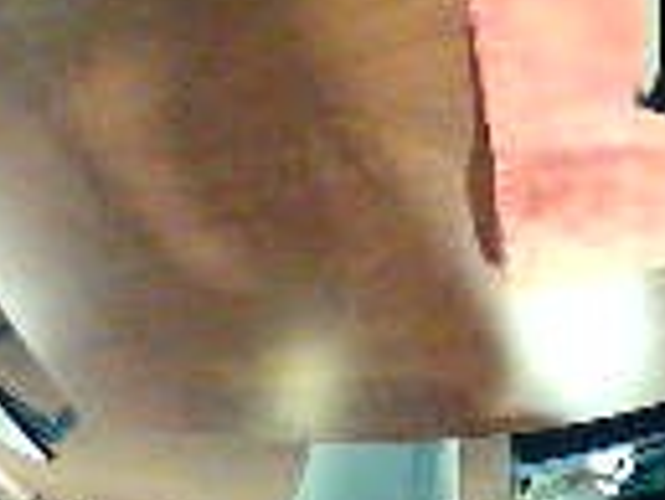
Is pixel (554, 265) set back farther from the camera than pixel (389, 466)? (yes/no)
No
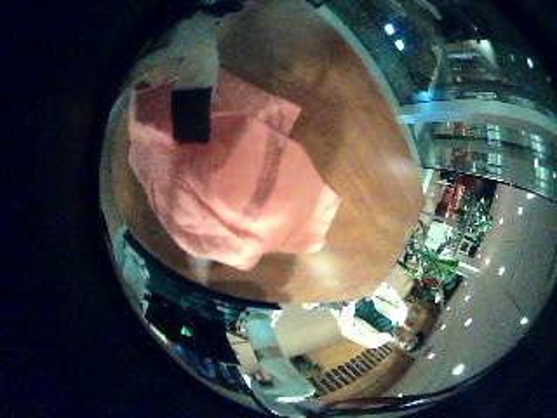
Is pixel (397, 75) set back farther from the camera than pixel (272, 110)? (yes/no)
Yes
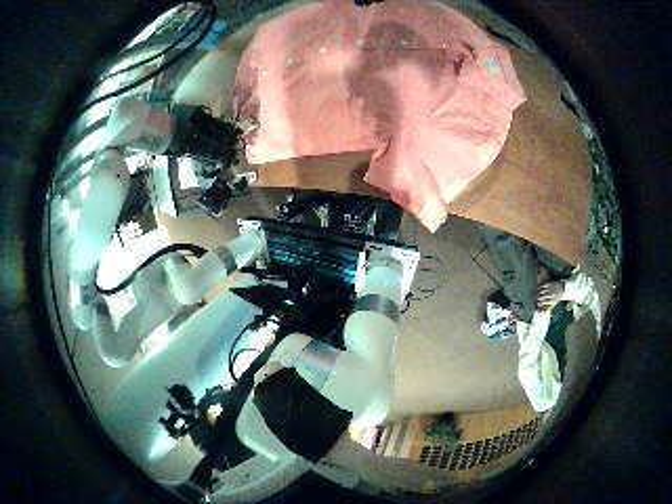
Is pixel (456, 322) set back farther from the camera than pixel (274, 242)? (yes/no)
Yes
